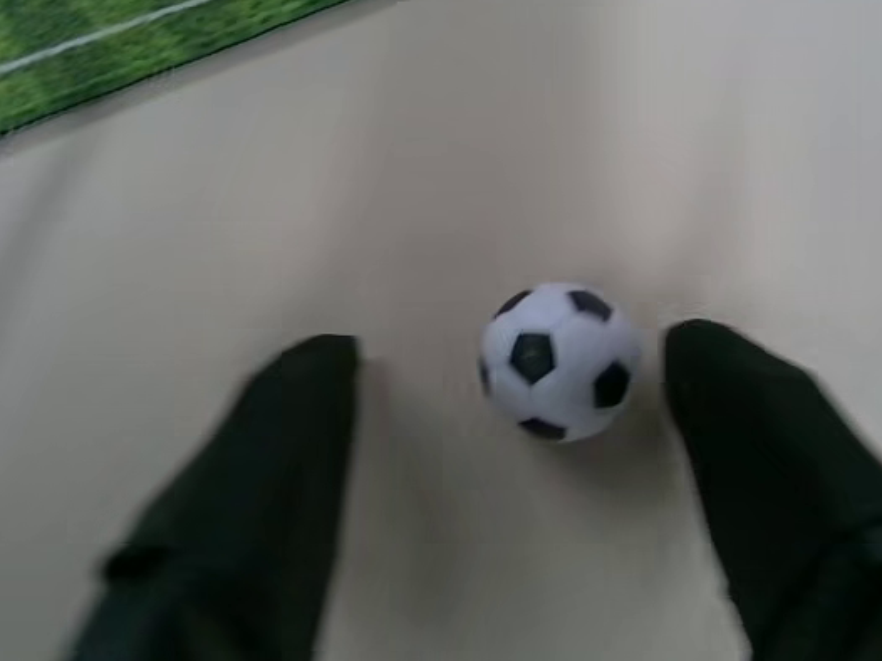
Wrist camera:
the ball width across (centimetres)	2.3
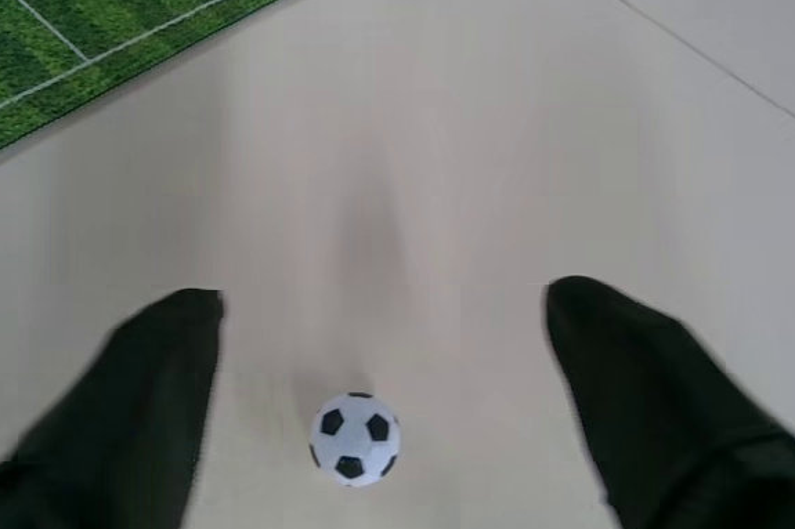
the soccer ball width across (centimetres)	2.3
